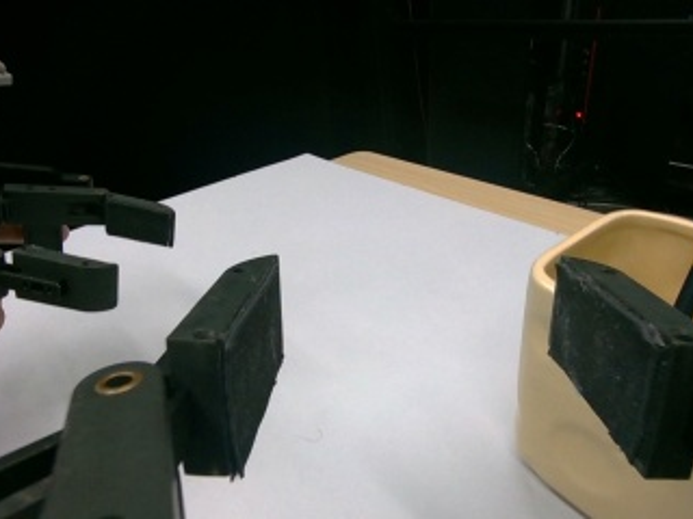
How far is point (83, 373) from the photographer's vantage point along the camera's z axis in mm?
329

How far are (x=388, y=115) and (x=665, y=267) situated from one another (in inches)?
56.15

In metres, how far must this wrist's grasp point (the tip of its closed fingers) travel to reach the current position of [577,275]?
0.037

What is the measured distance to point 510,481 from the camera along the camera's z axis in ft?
0.715

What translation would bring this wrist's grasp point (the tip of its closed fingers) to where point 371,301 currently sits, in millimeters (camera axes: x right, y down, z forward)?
(4, 26, 248)

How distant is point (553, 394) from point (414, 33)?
4.855 feet

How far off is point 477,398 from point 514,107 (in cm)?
145.3

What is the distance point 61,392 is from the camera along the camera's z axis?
0.315m

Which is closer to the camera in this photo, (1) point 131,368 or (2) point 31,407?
(1) point 131,368

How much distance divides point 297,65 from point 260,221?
1.109 m

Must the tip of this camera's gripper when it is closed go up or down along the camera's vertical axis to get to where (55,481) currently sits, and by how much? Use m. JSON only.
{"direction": "down", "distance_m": 0.017}

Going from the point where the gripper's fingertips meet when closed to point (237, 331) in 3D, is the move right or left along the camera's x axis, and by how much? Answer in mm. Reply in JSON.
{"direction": "left", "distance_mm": 33}

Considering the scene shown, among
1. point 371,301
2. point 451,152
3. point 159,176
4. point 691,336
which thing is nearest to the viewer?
point 691,336

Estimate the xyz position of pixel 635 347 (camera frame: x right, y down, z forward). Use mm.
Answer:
(45, 14, 70)

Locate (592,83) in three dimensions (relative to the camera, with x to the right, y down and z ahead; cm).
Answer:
(97.4, -70.0, 179.3)

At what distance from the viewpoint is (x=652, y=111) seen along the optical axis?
1636 mm

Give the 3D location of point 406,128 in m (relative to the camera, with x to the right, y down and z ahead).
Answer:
(0.208, -0.452, 1.612)

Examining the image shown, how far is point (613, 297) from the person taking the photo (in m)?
0.078

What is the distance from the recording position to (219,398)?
0.228 feet

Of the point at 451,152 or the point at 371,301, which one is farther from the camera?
the point at 451,152

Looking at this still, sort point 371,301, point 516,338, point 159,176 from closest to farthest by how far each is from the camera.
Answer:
point 516,338, point 371,301, point 159,176

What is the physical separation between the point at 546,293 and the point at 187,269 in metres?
0.350

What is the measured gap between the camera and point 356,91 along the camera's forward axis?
1.659 meters

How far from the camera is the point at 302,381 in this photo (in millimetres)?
295

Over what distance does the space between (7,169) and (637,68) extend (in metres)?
1.951

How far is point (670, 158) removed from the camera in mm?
1683

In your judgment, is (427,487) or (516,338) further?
(516,338)
